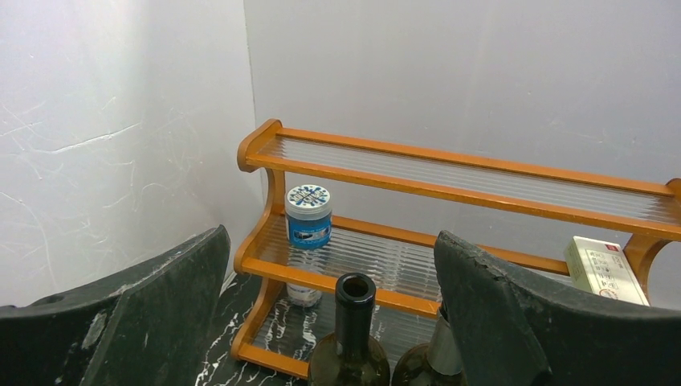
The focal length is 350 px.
Which way must the small box at (601, 273) move to reach the blue-labelled jar at (308, 197), left or right?
Answer: left
Imagine someone sliding the small box at (601, 273) over to the dark bottle at (348, 362). Right or left, in the image?
Answer: left
Hey, can you tell me if the blue-labelled jar at (308, 197) is narrower than 110 millimeters? True or false?
Answer: true
In the wrist camera image, which vertical direction is the small box at (601, 273) from the dark bottle at (348, 362)? Reply with down or up.
Answer: up
In the picture, does the path from the blue-labelled jar at (308, 197) to the small box at (601, 273) go down or up?
Answer: down
So to get the blue-labelled jar at (308, 197) to the dark bottle at (348, 362), are we moving it closer to the camera or farther from the camera?
Answer: closer
Is the small box at (601, 273) a place that the dark bottle at (348, 362) reaches by moving closer to the camera or farther from the camera?
Answer: farther
